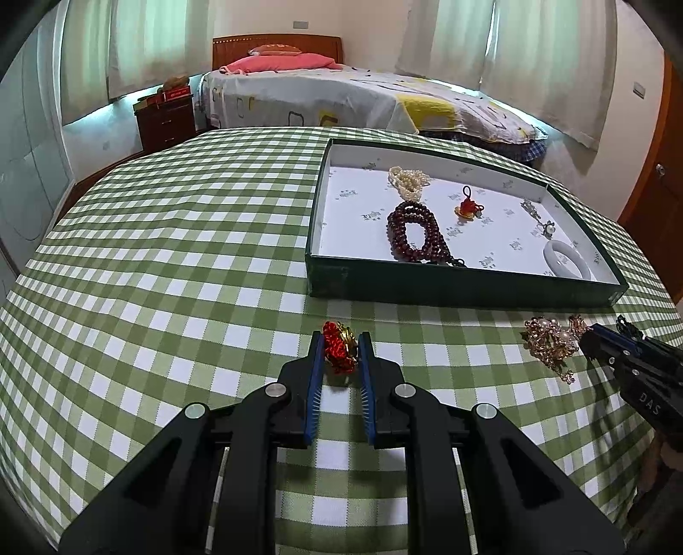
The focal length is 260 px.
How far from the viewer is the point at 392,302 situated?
0.164m

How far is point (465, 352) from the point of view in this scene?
0.466 feet

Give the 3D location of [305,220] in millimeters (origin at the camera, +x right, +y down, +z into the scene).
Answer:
(-31, -47, 220)

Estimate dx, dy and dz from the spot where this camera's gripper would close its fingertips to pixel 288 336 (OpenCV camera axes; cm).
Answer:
(-3.0, -0.1, 1.2)

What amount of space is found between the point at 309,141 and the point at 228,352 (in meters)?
0.342

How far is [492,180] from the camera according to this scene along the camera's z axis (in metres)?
0.300

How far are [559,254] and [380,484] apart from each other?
293 millimetres

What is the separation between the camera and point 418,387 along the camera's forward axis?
0.076 metres

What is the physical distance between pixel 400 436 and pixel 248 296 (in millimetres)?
128

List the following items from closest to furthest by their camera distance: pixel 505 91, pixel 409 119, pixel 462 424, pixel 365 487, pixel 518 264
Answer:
pixel 462 424 → pixel 365 487 → pixel 518 264 → pixel 409 119 → pixel 505 91

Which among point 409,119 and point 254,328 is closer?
point 254,328

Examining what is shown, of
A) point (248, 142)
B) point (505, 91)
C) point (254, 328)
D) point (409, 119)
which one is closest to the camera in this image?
point (254, 328)

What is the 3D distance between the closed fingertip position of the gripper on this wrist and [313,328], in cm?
2.4

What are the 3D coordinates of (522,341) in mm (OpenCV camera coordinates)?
(125, 46, 147)

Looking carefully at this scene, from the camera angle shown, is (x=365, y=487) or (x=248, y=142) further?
(x=248, y=142)

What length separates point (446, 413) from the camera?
63mm

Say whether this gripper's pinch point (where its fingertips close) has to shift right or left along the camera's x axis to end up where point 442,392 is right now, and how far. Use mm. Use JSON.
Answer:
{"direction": "right", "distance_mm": 54}

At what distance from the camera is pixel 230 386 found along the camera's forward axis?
118 millimetres

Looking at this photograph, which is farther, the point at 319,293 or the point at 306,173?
the point at 306,173

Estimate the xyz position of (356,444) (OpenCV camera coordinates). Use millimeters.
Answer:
(7, 79, 104)

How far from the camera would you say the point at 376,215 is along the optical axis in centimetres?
22.9

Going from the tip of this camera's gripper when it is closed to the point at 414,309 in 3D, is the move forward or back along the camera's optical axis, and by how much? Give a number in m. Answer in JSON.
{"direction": "forward", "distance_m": 0.033}

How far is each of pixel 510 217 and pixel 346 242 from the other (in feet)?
0.689

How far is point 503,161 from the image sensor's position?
495 mm

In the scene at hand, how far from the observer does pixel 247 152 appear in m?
0.331

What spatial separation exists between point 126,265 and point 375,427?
22.4 centimetres

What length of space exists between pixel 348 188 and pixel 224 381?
21.3cm
